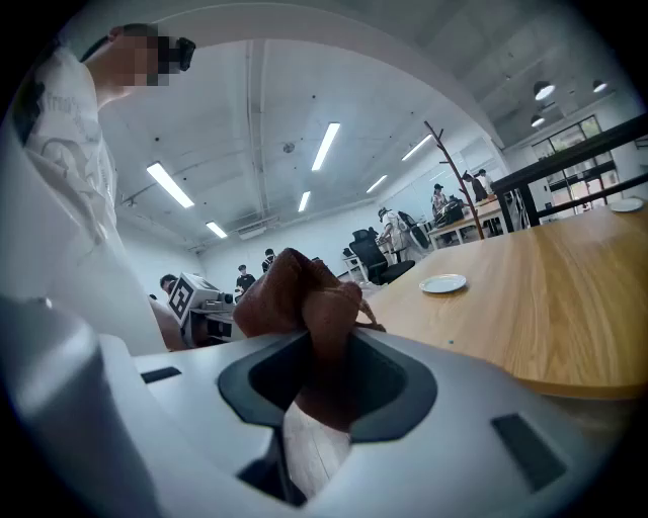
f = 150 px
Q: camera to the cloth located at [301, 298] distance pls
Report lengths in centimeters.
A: About 10.4 cm.
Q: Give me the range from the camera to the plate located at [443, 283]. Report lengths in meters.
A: The plate located at [443, 283] sits about 0.455 m away.
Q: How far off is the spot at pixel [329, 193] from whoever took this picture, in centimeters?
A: Roughly 585.9 cm.
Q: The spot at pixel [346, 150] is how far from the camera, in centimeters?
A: 381.8 cm or so.
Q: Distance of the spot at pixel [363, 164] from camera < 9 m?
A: Yep.
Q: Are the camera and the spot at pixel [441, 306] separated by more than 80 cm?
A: Nope.
